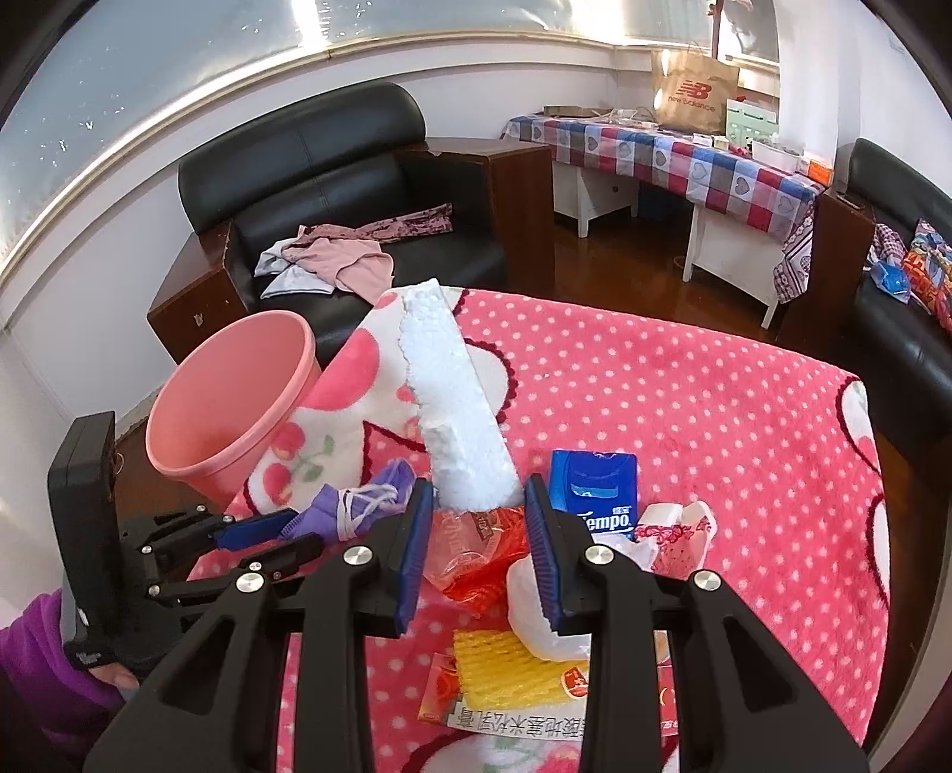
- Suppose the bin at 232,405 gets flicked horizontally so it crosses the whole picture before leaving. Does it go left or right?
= right
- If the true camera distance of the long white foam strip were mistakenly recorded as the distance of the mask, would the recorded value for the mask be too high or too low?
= too low
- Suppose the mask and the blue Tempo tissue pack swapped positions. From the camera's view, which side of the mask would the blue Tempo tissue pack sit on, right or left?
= left
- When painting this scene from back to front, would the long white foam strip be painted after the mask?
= yes
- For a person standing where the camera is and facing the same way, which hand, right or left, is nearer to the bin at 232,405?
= left
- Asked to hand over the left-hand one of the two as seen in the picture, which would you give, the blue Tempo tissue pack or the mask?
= the mask
